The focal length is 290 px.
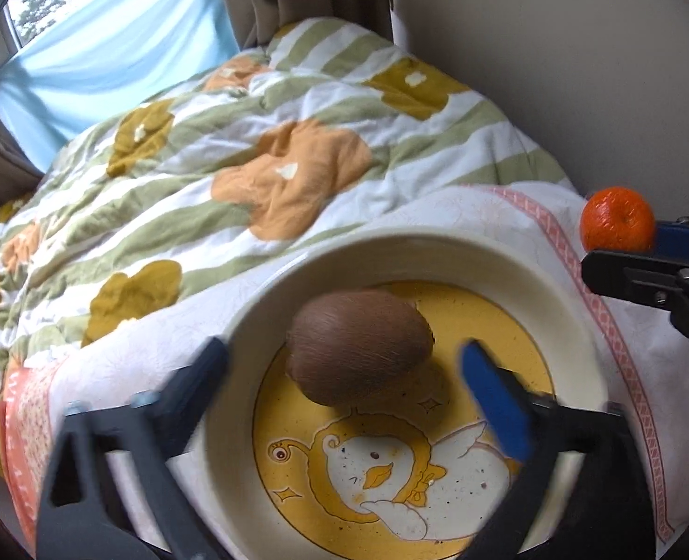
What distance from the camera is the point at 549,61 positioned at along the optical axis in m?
0.391

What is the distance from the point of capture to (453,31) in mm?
588

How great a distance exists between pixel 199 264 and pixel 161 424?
36.8cm

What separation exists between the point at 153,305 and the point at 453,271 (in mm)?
425

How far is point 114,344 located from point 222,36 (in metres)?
1.195

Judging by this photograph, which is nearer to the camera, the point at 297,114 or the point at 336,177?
the point at 336,177

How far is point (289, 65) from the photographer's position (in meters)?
0.645

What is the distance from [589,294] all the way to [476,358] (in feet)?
0.421

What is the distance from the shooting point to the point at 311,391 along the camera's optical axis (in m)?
0.107

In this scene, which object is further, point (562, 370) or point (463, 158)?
point (463, 158)

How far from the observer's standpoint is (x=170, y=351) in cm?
15.9

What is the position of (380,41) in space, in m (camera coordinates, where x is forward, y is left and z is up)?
(0.577, -0.098, 0.641)

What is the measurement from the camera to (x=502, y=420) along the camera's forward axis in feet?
0.247

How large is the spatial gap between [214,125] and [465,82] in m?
0.767

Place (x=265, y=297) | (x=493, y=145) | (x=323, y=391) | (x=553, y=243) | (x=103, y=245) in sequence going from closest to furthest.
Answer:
(x=323, y=391) < (x=265, y=297) < (x=553, y=243) < (x=493, y=145) < (x=103, y=245)

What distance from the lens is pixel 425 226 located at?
138 mm

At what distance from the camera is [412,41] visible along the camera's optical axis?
777mm

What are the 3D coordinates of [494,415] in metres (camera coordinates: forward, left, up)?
(0.080, -0.050, -0.047)

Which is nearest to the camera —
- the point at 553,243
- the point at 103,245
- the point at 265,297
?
the point at 265,297

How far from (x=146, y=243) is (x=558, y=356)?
557mm

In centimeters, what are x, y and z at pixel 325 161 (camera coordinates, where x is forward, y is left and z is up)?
(43.3, 3.1, 18.9)

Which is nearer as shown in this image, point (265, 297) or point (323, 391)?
point (323, 391)

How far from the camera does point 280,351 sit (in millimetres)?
144
